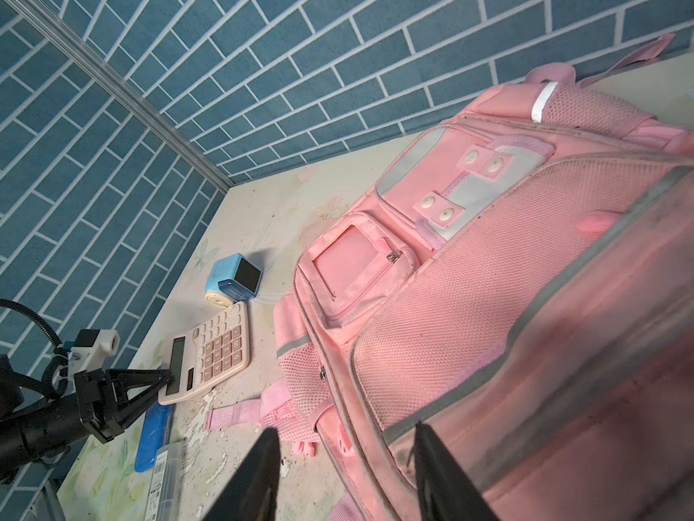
From where the picture was taken, the spot at pixel 101,58 is about 61.3 centimetres away.
Of the spot at pixel 656,235 and the spot at pixel 586,77, the one farther from the camera is the spot at pixel 586,77.
The estimated distance from the spot at pixel 276,259 to the spot at pixel 656,235 is 46.9 centimetres.
In this photo, of the spot at pixel 158,316 and the spot at pixel 276,259, the one closer to the camera is the spot at pixel 276,259.
The estimated distance from the spot at pixel 462,303 to the spot at pixel 158,316 is 69.8 centimetres.
